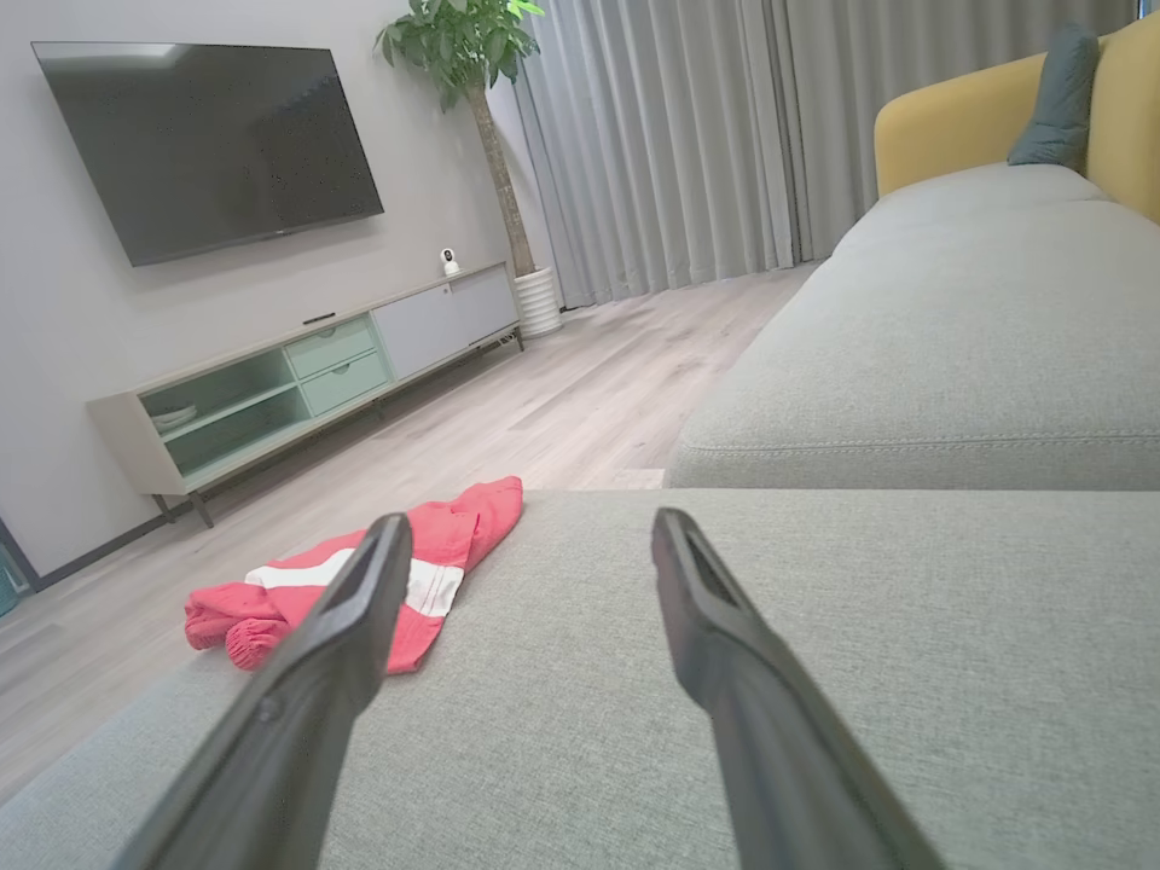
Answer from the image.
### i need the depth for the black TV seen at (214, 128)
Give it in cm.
Close to 224.3 cm.

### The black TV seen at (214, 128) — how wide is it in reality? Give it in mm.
Just about 731 mm.

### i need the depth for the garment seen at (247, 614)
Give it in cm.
The camera is 41.1 cm from the garment seen at (247, 614).

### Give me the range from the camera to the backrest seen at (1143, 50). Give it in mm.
Roughly 1110 mm.

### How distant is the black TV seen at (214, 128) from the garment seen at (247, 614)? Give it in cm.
Somewhere around 254.2 cm.

